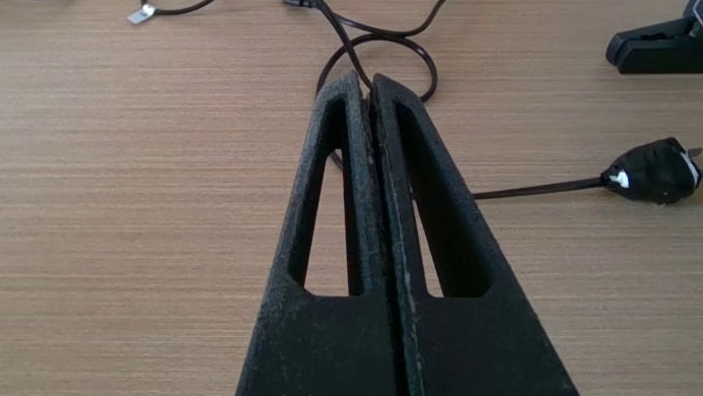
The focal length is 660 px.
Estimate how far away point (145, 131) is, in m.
0.370
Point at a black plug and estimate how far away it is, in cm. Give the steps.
Position in the image: (653, 175)
Edges: (648, 144), (669, 203)
Apparent span = √((669 - 648)² + (203 - 144)²) = 63 px
Real span ≈ 3.2 cm
Depth = focal length × real span / apparent span = 660 × 3.2 / 63 = 33.5 cm
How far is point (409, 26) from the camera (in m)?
0.430
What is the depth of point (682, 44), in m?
0.396
